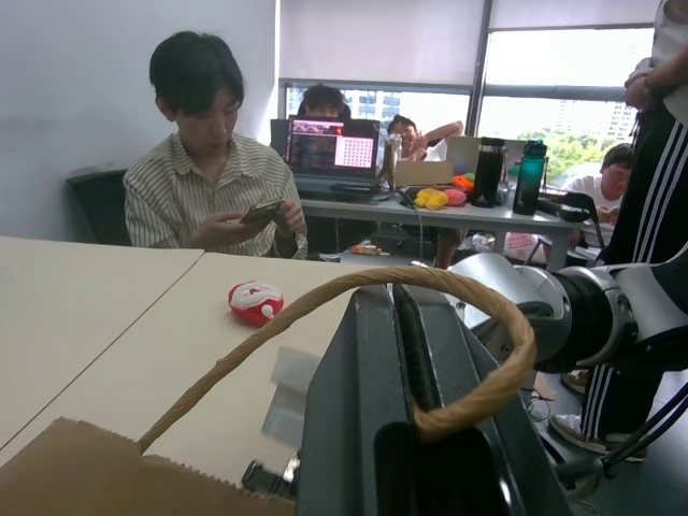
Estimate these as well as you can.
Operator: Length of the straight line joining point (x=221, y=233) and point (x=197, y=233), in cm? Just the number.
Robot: 5.7
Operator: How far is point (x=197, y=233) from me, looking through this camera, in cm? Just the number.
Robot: 92.5
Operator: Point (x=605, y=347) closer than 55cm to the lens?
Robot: Yes.
